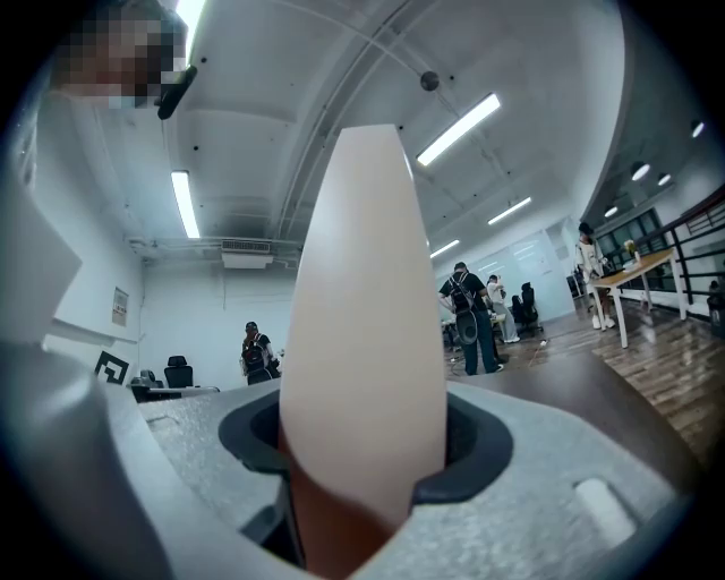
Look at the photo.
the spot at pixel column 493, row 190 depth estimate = 3.46 m.
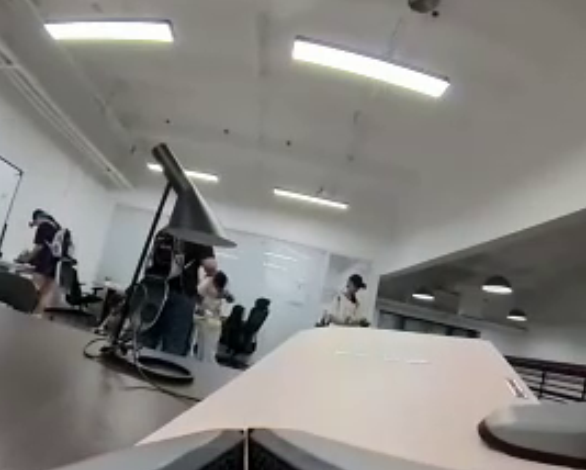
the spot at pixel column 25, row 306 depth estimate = 1.41 m.
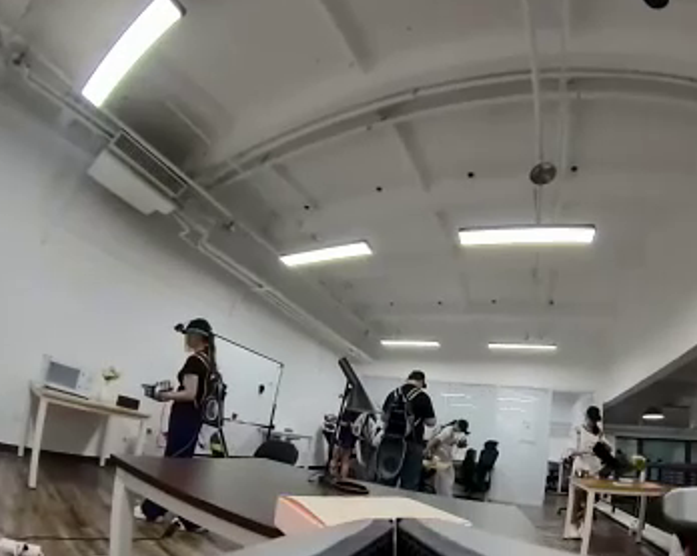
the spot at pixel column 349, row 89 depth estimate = 2.51 m.
